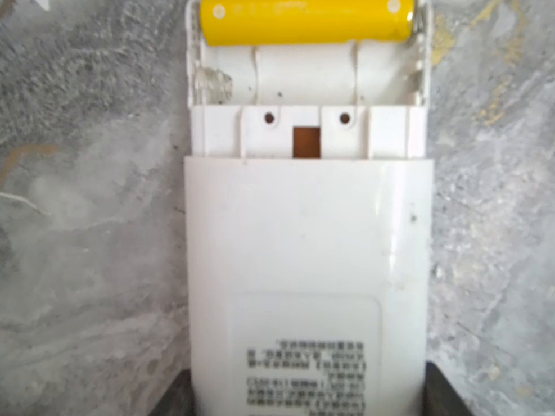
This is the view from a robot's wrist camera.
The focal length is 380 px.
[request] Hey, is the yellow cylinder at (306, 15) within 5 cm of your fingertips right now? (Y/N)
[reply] N
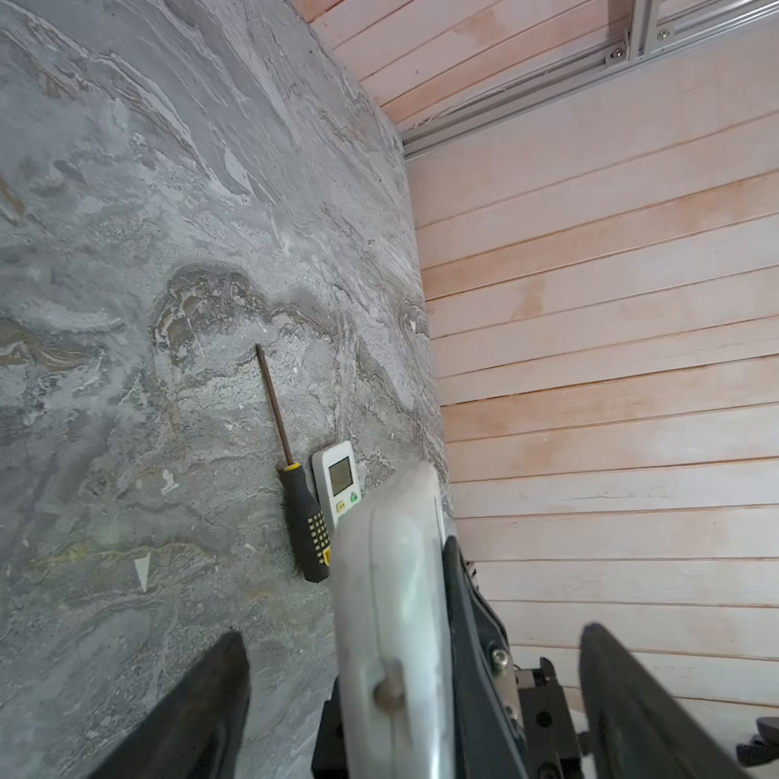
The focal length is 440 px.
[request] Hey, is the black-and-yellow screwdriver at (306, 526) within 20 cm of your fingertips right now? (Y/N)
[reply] N
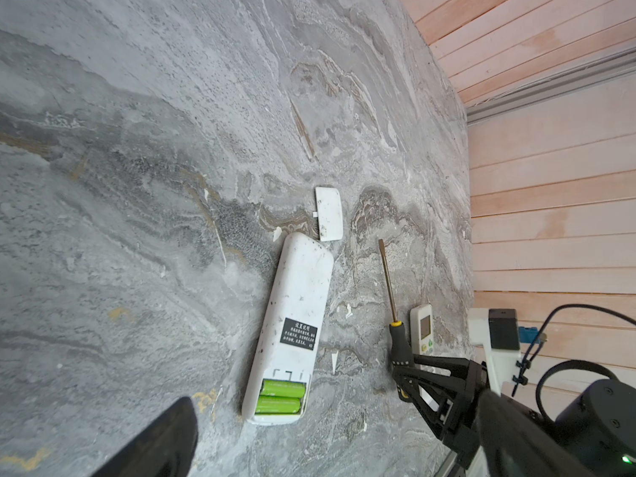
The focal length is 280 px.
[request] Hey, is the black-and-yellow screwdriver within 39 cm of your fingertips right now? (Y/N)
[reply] Y
